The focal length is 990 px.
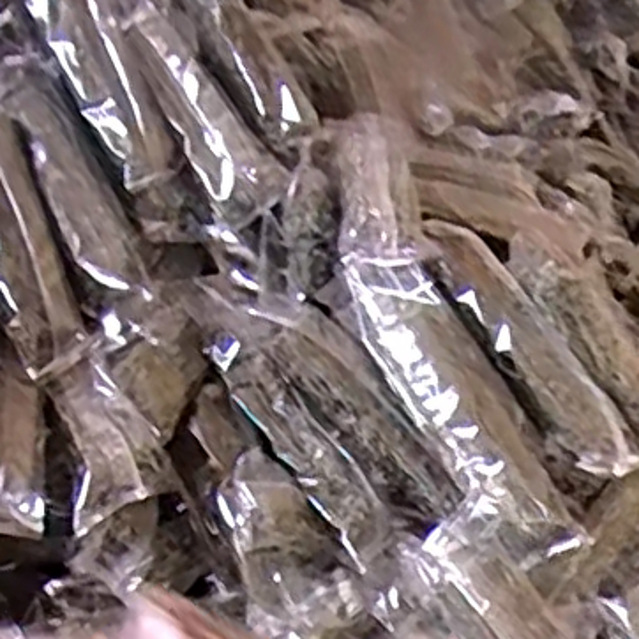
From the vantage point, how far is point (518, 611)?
80.8cm

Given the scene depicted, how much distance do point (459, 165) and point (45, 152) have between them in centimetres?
45.8

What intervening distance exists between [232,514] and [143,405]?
0.418 feet

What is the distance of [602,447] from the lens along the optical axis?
3.030ft

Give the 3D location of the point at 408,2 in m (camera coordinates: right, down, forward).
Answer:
(0.127, -0.456, 1.450)

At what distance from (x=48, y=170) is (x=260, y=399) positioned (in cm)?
29.2

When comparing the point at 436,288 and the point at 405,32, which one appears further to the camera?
the point at 405,32

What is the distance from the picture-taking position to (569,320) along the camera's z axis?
95.0cm

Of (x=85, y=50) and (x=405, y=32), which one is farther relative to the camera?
(x=405, y=32)

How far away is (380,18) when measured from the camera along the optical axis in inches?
54.21

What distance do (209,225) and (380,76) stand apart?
0.353 meters

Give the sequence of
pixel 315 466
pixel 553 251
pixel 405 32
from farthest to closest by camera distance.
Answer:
pixel 405 32
pixel 553 251
pixel 315 466

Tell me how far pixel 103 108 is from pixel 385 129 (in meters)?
0.306

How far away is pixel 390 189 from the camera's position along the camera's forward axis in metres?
0.928

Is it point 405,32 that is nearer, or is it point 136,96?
point 136,96

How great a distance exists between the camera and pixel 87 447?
807mm

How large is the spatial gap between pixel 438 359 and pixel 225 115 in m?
0.302

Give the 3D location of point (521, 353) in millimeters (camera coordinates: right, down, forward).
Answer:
(186, 32, 925)

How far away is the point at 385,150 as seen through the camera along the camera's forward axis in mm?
996

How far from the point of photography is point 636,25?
1975 mm

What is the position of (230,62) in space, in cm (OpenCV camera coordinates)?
(-9.0, -25.9, 100.2)

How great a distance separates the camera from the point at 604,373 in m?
0.950

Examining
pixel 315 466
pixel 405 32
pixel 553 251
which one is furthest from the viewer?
pixel 405 32
